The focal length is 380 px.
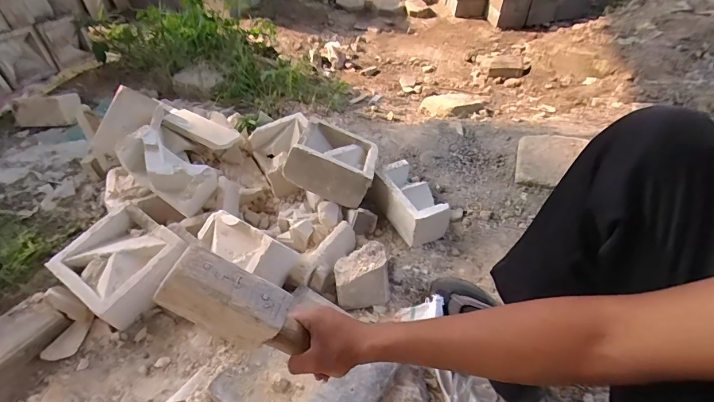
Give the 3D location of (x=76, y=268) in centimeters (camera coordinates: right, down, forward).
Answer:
(-58.6, 14.1, 80.1)

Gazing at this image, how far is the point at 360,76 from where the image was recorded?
205.5 centimetres

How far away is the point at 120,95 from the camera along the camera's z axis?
1013mm

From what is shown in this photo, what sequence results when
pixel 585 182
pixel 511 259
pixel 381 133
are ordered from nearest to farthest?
pixel 585 182
pixel 511 259
pixel 381 133

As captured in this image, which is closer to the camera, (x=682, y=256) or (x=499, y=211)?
(x=682, y=256)

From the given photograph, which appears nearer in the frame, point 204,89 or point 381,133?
point 381,133

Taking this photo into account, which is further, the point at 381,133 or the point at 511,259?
the point at 381,133

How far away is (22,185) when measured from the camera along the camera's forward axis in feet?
3.767

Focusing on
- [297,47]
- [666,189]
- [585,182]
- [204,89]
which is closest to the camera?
[666,189]

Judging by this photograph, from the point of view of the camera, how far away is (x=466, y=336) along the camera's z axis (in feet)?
1.356

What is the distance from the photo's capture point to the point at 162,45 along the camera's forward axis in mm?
1533

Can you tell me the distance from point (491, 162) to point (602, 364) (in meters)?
0.847

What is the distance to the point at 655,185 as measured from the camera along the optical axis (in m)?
0.355

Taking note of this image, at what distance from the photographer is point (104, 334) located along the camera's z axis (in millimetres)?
767

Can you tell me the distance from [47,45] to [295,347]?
6.248 feet

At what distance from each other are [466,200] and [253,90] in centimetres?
91.3

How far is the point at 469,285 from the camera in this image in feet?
2.675

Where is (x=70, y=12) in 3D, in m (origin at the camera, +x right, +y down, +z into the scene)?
(-1.295, -0.850, 1.738)

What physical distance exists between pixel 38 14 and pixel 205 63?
760 mm

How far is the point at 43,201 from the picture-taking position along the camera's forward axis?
1.096m

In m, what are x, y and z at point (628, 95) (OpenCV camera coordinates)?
(0.991, -0.387, 1.404)

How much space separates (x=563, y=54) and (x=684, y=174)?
1.751 m

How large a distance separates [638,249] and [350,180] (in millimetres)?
600
